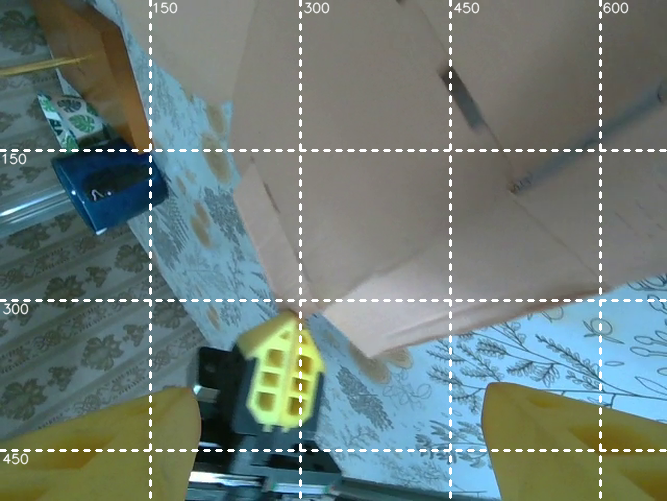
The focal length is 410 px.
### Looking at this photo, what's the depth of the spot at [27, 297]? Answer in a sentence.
The picture puts the spot at [27, 297] at a depth of 749mm.

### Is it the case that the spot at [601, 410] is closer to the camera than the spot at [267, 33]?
Yes

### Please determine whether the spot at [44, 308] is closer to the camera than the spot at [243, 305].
No

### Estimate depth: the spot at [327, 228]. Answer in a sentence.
The picture puts the spot at [327, 228] at a depth of 203mm.

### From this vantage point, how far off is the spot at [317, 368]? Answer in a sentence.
Along the camera's viewing axis, the spot at [317, 368] is 243mm out.

